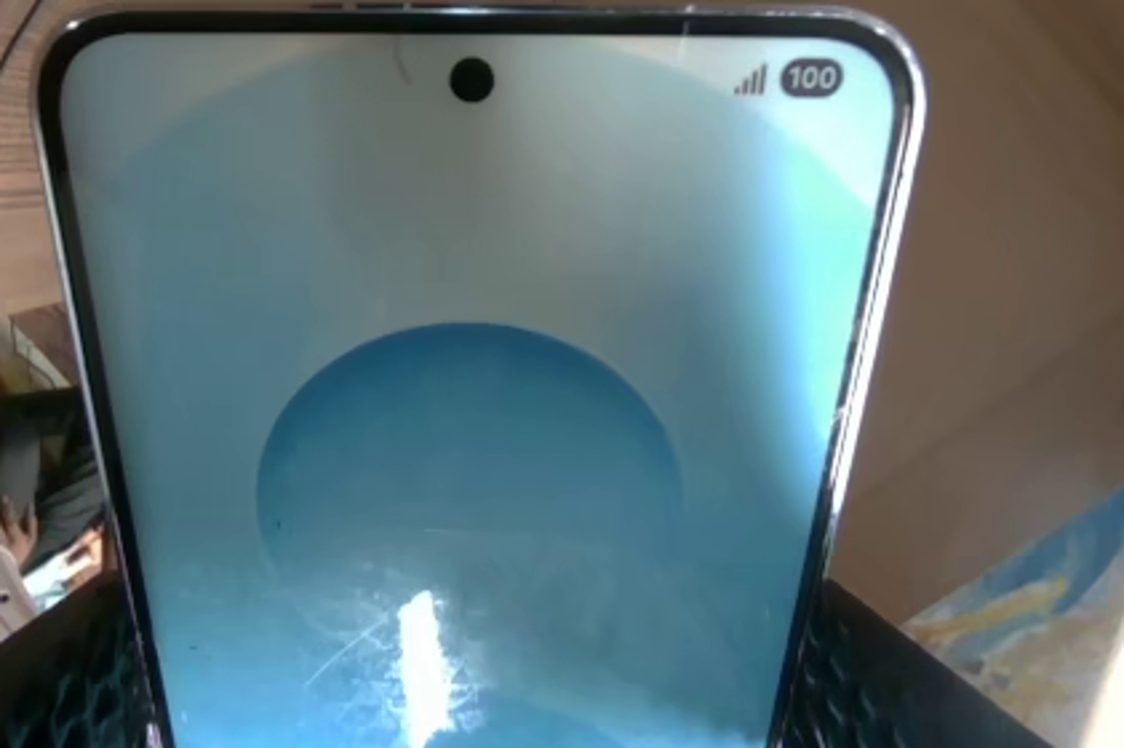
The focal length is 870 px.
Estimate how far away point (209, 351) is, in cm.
8.1
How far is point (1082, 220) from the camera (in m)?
0.770
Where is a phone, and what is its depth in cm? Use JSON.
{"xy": [476, 241], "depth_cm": 7.6}
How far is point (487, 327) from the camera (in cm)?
7.9
